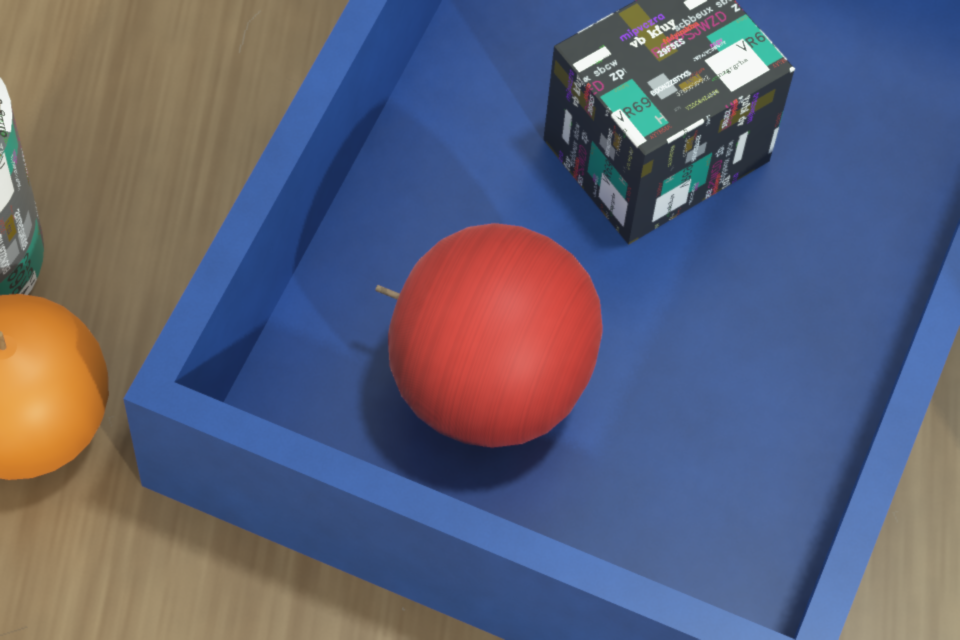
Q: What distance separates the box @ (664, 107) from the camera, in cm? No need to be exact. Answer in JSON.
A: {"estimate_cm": 92}
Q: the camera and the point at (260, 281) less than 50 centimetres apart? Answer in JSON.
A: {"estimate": false}
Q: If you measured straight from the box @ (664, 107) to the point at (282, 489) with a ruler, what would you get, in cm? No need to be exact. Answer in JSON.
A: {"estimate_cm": 21}
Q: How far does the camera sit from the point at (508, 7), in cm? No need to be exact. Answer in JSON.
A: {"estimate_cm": 102}
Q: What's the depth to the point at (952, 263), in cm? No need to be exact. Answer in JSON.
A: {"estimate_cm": 89}
